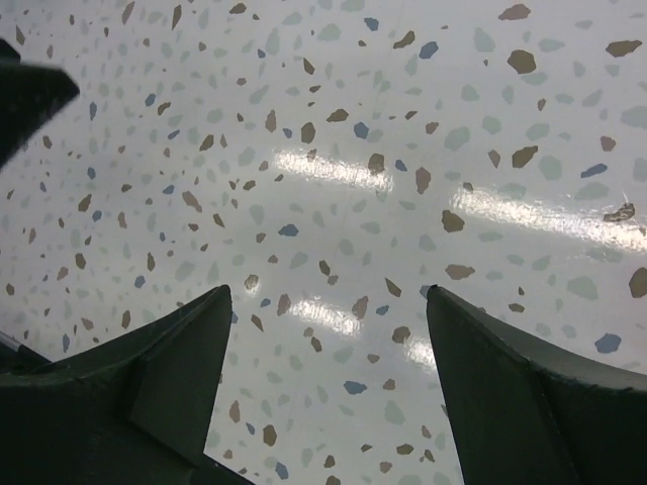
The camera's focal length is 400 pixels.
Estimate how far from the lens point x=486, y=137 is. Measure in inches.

About 11.7 in

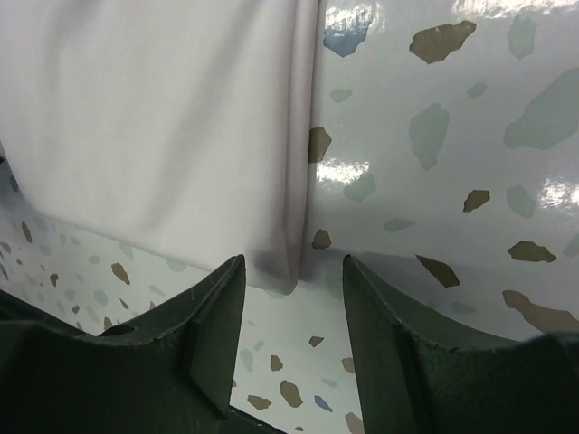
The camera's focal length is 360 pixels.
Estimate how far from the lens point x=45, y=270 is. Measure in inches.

About 12.6 in

